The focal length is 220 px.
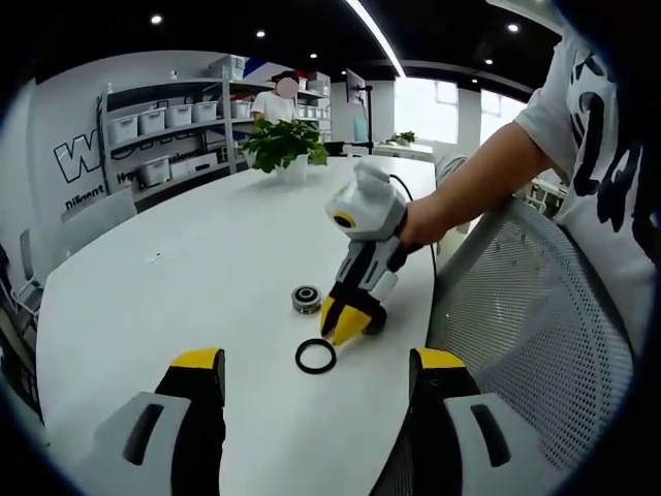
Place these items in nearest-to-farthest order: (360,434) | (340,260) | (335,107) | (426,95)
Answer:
(360,434) → (340,260) → (426,95) → (335,107)

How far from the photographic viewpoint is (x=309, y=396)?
192mm

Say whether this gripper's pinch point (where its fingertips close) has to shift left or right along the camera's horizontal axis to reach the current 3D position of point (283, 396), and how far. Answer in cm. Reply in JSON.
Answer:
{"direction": "left", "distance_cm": 4.8}

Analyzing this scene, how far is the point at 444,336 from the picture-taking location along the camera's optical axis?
0.850ft

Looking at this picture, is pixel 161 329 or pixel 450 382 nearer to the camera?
pixel 450 382

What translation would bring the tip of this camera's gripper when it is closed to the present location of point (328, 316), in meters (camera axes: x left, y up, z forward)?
(0.000, -0.019, 0.141)

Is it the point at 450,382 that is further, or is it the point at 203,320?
the point at 203,320

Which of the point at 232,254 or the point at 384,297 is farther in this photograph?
the point at 232,254

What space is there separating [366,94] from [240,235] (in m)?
2.600

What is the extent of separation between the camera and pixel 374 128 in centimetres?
489.1

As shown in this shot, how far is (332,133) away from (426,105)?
2.548 metres

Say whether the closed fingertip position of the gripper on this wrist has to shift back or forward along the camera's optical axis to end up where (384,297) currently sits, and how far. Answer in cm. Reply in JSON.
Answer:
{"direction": "forward", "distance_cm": 11.0}

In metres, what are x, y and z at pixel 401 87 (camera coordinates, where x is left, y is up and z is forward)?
(-1.882, 4.107, 4.089)

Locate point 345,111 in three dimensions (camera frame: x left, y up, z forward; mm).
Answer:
(-498, 3572, 4725)

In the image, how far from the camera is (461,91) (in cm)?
347.6

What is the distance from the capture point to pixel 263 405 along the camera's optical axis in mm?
180

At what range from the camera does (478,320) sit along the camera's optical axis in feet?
0.712

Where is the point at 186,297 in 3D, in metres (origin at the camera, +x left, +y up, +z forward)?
(0.240, -0.078, 0.317)

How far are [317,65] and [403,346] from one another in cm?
555.3

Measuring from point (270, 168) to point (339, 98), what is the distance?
5.240 m

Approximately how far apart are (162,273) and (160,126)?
2011 millimetres

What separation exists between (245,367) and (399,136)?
457.3cm

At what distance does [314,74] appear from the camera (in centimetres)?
357.2

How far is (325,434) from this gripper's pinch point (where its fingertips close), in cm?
12.1

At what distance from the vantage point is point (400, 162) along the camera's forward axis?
145.2 cm

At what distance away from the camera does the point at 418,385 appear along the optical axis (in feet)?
0.245

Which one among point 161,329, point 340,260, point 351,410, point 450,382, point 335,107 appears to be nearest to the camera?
point 450,382
